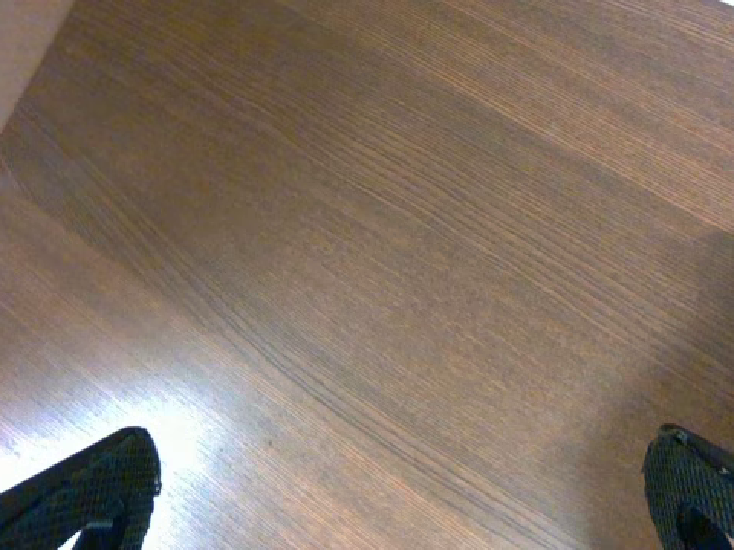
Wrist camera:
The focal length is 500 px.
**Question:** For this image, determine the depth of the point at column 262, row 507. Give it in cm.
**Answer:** 40.6 centimetres

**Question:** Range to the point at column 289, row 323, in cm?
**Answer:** 41.5 centimetres

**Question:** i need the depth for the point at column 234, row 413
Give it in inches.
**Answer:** 16.6 inches

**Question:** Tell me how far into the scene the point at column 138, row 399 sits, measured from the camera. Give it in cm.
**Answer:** 44.9 centimetres

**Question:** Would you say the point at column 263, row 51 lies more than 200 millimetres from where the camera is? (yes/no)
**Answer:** yes

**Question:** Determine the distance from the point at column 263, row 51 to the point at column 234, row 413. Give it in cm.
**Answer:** 31.6 centimetres

